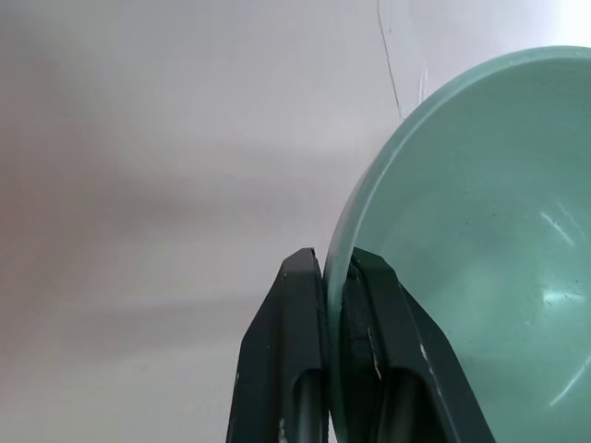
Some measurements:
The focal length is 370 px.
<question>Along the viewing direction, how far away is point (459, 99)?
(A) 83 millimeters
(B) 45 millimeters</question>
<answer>(A) 83 millimeters</answer>
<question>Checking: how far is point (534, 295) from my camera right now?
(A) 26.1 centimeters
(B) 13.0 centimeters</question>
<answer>(B) 13.0 centimeters</answer>
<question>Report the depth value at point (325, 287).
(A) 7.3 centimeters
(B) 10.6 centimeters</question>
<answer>(A) 7.3 centimeters</answer>
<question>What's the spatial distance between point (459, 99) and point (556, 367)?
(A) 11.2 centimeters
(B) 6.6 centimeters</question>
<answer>(A) 11.2 centimeters</answer>
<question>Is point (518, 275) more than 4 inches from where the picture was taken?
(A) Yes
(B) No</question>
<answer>(A) Yes</answer>
